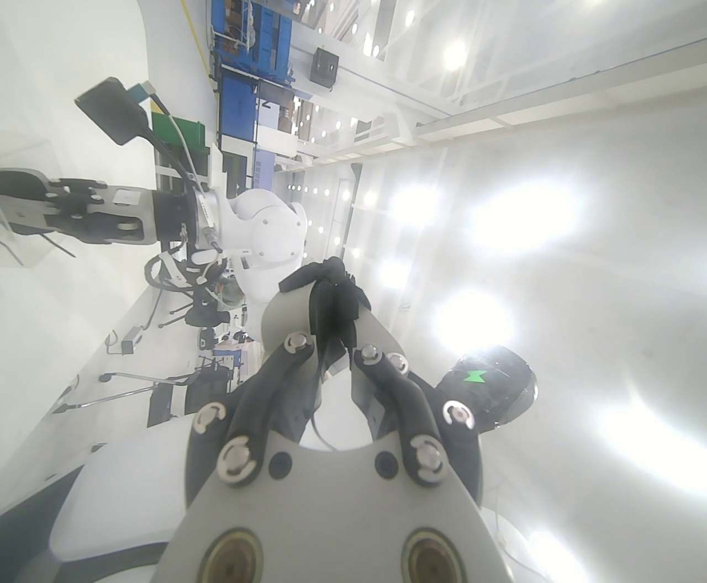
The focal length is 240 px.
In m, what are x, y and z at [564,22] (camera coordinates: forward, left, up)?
(2.080, -1.895, 2.255)

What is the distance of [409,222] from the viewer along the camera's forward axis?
3952mm

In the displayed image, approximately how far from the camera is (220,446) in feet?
0.226

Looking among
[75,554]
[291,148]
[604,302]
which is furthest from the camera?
[291,148]

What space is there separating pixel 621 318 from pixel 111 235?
281.5cm

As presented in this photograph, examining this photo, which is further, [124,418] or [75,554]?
[124,418]

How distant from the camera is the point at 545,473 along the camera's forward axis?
2.246 metres

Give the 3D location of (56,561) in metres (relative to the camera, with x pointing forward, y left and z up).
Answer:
(0.266, 0.307, -0.293)

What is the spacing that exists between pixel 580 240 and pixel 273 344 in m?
2.819

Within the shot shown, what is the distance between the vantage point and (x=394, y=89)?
310.7 centimetres

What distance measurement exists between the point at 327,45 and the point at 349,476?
4.426m

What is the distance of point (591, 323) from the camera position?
1.982m

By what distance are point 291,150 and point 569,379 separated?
631.2 centimetres

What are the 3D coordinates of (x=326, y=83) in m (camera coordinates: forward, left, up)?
(3.140, 0.179, 2.628)

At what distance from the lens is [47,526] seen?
0.282 m

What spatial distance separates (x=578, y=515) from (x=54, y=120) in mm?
3483

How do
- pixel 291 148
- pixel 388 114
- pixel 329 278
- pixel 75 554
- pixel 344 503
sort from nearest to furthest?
pixel 344 503 → pixel 329 278 → pixel 75 554 → pixel 388 114 → pixel 291 148

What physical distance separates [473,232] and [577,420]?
196.0cm

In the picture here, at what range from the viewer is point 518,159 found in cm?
252.1

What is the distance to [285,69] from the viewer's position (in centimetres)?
319.5

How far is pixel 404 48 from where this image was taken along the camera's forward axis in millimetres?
4077

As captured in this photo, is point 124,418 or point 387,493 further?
point 124,418

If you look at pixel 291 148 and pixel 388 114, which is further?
pixel 291 148
